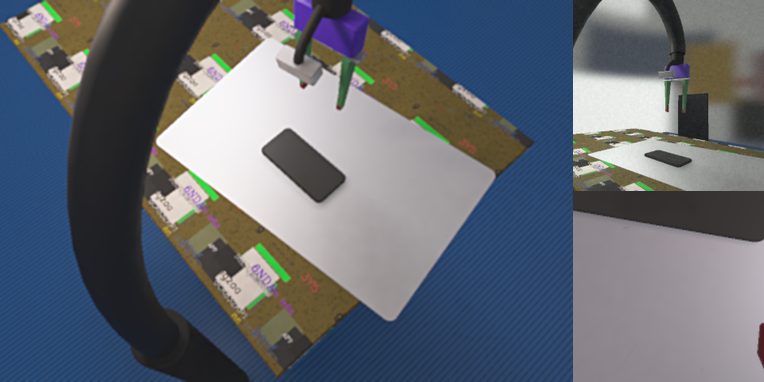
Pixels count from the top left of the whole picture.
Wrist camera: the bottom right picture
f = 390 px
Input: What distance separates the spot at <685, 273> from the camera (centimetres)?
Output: Around 28.0 cm.
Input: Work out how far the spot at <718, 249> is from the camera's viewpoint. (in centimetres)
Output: 27.5 cm from the camera.
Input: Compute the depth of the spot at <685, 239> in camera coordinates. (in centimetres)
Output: Roughly 27.2 cm from the viewpoint.
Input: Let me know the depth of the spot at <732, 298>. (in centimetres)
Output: It's about 28.8 cm away.
